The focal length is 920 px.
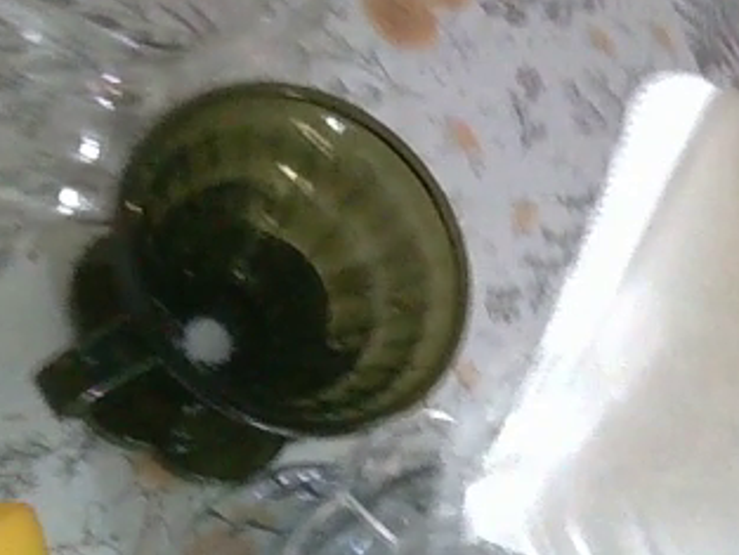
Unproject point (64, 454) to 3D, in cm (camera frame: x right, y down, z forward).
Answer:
(-8.9, 5.2, 29.0)

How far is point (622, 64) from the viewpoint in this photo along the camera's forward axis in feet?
1.651

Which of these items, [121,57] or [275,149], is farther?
[121,57]

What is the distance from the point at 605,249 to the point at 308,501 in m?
0.193

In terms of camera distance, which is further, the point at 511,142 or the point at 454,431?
the point at 511,142

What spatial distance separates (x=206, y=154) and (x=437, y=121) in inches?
6.61

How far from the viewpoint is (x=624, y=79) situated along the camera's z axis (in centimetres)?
50.0

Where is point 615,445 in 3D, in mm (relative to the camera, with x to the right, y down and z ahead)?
(42, 29, 156)

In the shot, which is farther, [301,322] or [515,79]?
[515,79]

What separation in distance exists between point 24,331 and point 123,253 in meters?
0.083

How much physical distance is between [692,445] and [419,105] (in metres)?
0.284

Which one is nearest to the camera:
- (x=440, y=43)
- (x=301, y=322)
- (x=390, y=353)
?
(x=390, y=353)

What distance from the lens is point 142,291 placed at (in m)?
0.230

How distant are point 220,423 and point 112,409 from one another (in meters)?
0.032

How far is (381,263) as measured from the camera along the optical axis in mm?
298

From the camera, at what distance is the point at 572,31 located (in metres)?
0.492

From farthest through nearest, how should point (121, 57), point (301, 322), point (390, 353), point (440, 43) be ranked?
point (440, 43) → point (121, 57) → point (301, 322) → point (390, 353)

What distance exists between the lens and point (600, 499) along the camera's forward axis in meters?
0.158

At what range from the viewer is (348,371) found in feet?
0.929

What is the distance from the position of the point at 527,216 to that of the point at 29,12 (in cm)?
22.2

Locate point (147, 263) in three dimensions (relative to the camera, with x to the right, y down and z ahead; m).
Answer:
(-0.058, -0.004, 0.255)

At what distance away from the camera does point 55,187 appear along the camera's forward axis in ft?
1.046

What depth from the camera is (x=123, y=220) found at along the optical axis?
0.770 ft
